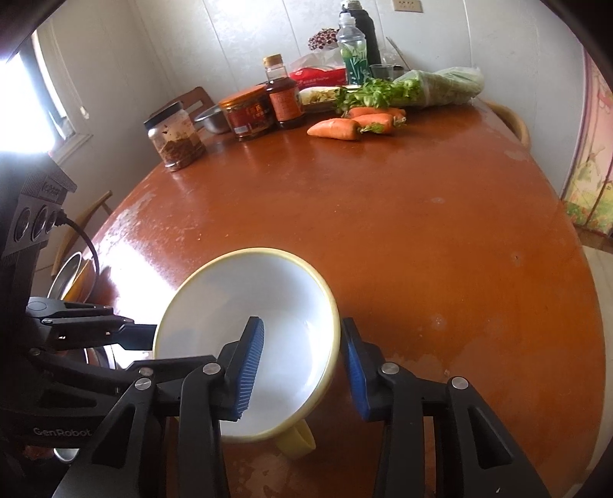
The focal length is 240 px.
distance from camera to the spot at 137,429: 0.04 metres
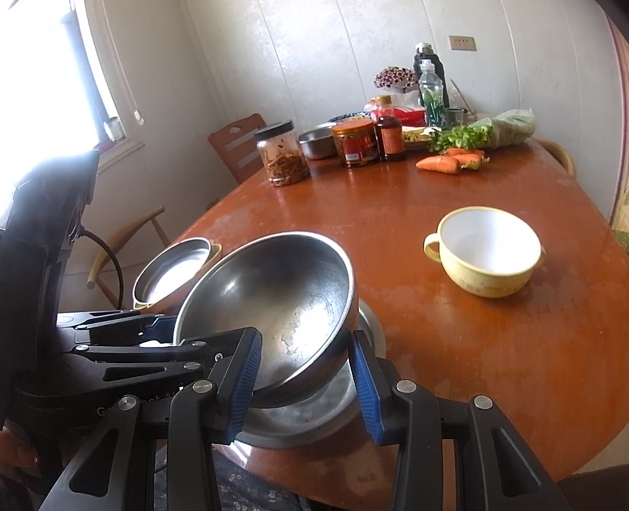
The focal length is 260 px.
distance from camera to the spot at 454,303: 0.22 metres
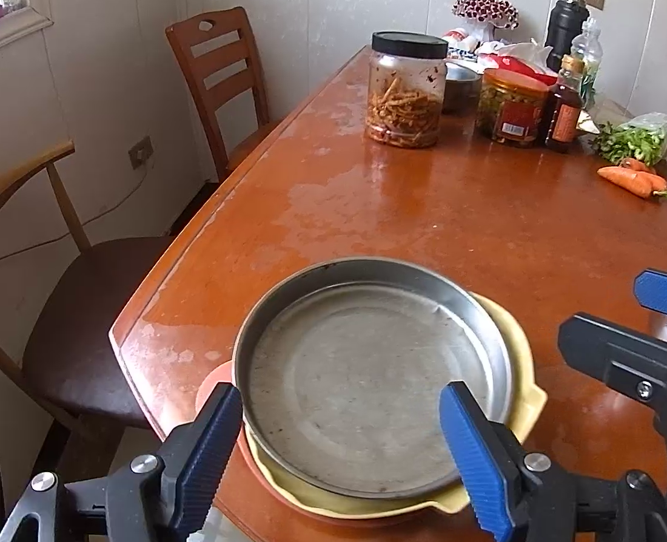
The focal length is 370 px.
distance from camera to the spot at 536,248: 0.30 metres
